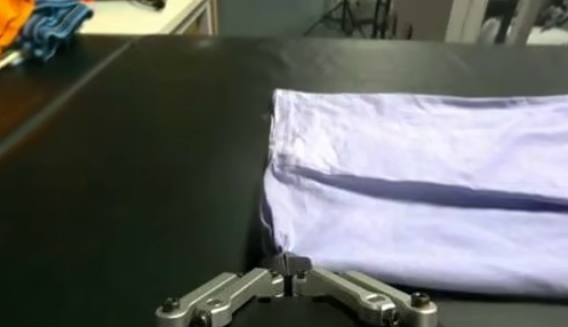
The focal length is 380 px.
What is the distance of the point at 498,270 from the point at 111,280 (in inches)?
10.33

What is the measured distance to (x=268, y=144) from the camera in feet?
1.232

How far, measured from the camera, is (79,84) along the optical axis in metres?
0.489

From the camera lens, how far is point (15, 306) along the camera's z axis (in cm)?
21.7

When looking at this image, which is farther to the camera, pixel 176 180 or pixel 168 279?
pixel 176 180

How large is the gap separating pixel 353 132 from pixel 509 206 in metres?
0.150

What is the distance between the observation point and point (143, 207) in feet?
0.966

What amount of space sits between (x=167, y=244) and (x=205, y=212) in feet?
0.135

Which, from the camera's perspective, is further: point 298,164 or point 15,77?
point 15,77

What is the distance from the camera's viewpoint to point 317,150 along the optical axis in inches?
13.98

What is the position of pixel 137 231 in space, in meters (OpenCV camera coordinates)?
(-0.109, 0.050, 0.273)

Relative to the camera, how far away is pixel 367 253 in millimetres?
263

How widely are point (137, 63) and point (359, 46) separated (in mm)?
347

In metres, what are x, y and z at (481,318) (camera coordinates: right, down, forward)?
(0.118, 0.092, 0.225)

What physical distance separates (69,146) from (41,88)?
170 mm

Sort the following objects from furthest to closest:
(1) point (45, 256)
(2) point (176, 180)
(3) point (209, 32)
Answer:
(3) point (209, 32)
(2) point (176, 180)
(1) point (45, 256)

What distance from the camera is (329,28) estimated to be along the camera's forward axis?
361.9 centimetres

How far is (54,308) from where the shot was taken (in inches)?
8.56

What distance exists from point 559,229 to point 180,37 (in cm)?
59.2

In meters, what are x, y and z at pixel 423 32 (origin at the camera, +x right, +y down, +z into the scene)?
(0.554, -0.521, 1.527)

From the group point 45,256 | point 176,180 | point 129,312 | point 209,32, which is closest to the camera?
point 129,312

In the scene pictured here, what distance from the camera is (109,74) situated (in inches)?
20.28

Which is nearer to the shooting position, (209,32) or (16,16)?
(16,16)
